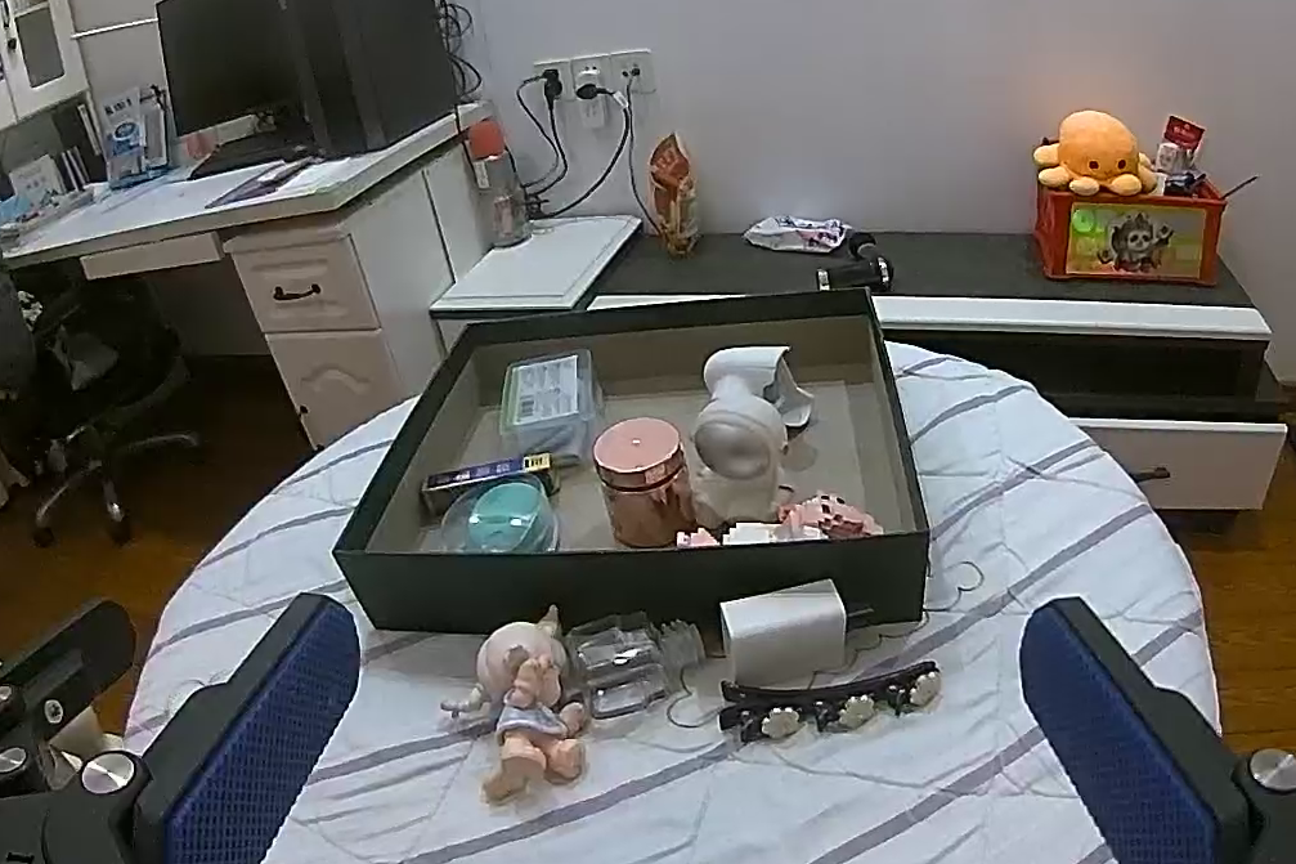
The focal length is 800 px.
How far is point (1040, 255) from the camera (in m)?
1.326
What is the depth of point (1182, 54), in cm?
115.8
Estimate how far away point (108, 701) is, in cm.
116.2
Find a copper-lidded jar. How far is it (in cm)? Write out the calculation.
Location: (637, 460)
Edge pixels: (602, 493), (686, 473)
Apparent size = √((686 − 602)² + (493 − 473)²) = 86 px
True size ≈ 4.3 cm
Distance = focal length × true size ÷ apparent size = 800 × 4.3 ÷ 86 = 40.0 cm
